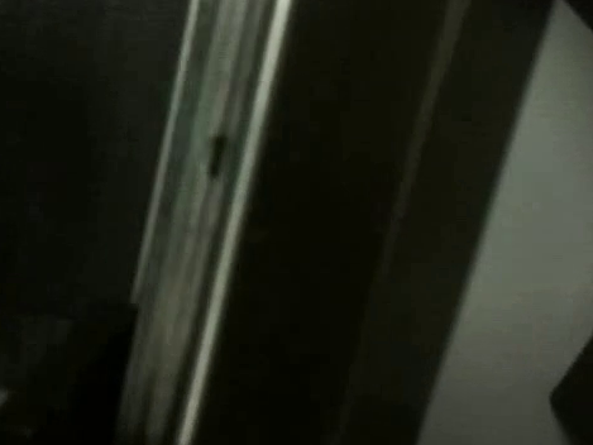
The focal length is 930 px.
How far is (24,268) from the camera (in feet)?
3.167

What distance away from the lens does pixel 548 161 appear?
17.2 cm

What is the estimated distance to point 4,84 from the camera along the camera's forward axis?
2.969 feet

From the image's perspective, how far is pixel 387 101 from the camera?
121mm

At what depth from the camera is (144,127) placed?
94.4 cm

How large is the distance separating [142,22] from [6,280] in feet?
1.015

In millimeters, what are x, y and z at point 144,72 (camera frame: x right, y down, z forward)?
(-155, -153, 927)

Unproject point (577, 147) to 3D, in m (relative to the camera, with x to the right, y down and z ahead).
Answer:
(0.050, -0.014, 0.172)

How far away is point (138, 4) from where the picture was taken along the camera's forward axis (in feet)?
2.975

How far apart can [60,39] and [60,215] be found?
184 millimetres

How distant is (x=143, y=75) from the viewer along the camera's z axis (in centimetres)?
92.8

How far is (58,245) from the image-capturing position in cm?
96.5

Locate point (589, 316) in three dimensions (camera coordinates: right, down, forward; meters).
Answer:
(0.055, 0.018, 0.183)

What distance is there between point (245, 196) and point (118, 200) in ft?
2.830

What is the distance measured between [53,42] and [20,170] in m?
0.137

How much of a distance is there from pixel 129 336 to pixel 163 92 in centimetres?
81.9

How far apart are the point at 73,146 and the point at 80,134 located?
0.045ft

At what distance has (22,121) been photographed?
920 millimetres
